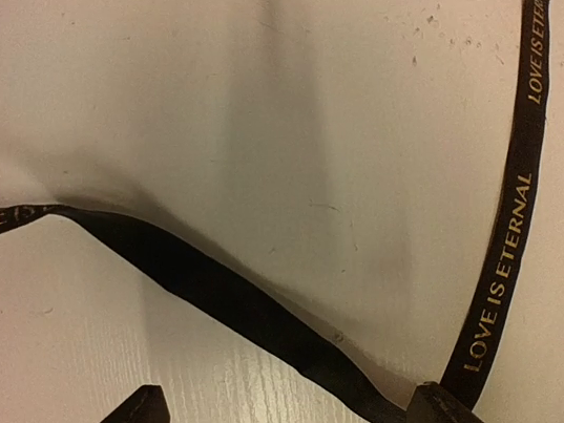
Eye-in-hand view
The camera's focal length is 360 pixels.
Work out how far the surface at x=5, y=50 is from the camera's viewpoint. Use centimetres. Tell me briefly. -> Maybe 16.7 cm.
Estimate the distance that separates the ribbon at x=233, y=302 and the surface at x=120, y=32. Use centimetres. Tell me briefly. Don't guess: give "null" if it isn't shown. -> ~15.8 cm
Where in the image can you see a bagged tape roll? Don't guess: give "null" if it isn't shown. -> null
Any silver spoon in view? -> No.
